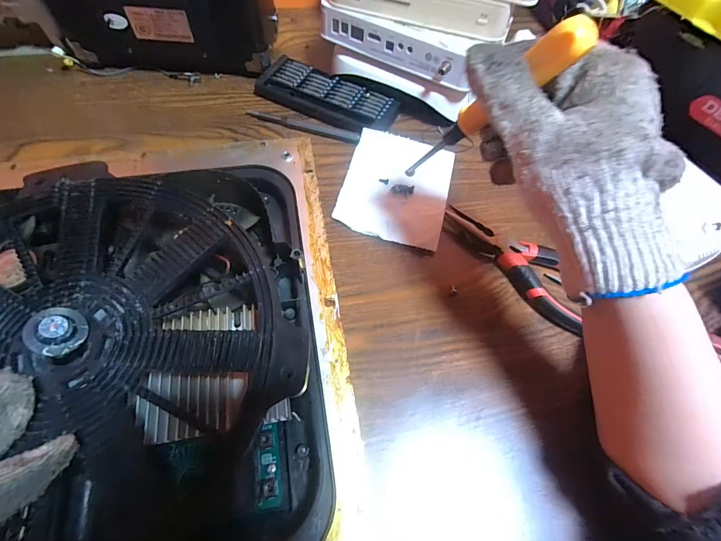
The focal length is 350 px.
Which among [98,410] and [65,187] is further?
[65,187]

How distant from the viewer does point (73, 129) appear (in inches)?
14.08

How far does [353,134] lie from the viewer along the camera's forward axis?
1.223 ft

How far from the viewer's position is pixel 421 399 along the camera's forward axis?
0.870 feet

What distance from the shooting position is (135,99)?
380 millimetres

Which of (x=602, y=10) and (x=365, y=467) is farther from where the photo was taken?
(x=602, y=10)

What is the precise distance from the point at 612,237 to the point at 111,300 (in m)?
0.270

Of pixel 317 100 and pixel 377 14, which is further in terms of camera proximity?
pixel 317 100

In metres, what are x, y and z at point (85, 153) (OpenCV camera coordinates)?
(-0.266, -0.113, 0.340)

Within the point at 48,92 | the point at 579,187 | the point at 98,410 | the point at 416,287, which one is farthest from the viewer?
the point at 48,92

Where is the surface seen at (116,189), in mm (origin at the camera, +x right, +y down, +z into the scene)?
(-165, -55, 238)

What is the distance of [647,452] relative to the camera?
0.607ft

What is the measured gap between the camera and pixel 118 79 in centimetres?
38.9

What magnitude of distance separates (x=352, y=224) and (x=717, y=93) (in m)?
0.392

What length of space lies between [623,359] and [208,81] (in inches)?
18.06

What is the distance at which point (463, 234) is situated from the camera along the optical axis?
335 millimetres

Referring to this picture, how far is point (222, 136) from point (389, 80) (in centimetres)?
18.5

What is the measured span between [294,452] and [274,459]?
0.55 inches

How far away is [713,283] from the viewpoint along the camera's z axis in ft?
1.036

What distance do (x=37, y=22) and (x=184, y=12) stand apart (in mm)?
155

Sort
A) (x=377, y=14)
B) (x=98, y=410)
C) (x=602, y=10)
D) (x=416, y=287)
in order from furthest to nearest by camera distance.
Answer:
(x=602, y=10) → (x=377, y=14) → (x=416, y=287) → (x=98, y=410)

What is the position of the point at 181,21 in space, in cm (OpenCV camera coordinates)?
(-17.8, -24.7, 34.8)

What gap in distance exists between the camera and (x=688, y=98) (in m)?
0.375
